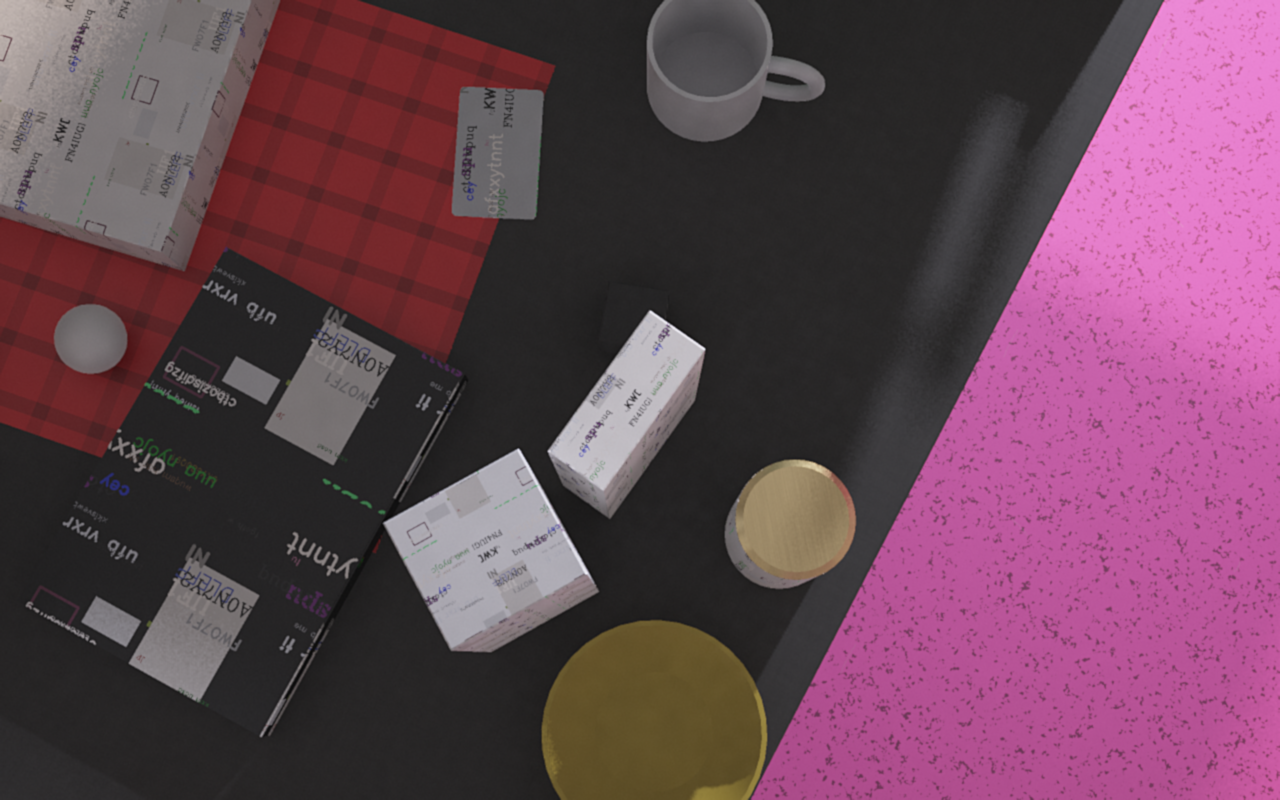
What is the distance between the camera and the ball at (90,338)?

39.1 in

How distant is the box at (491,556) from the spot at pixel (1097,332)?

41.6 in

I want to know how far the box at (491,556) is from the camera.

31.5 in

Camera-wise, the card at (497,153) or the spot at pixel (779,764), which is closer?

The card at (497,153)

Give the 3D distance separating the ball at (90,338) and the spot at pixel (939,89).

21.9 in

